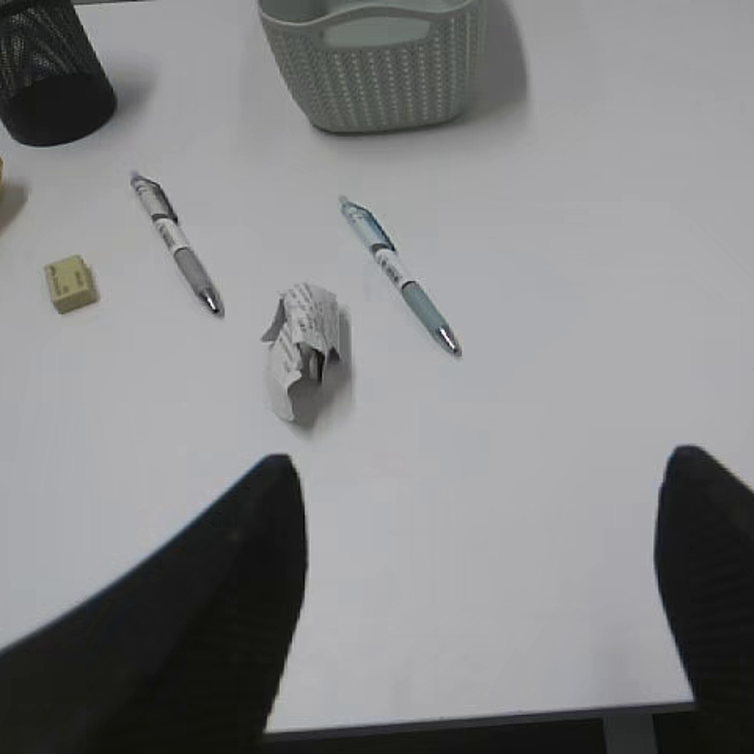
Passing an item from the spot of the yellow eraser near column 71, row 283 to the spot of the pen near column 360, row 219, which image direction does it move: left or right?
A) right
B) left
A
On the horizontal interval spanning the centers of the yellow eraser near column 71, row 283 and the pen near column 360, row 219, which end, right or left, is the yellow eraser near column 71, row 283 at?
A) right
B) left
B
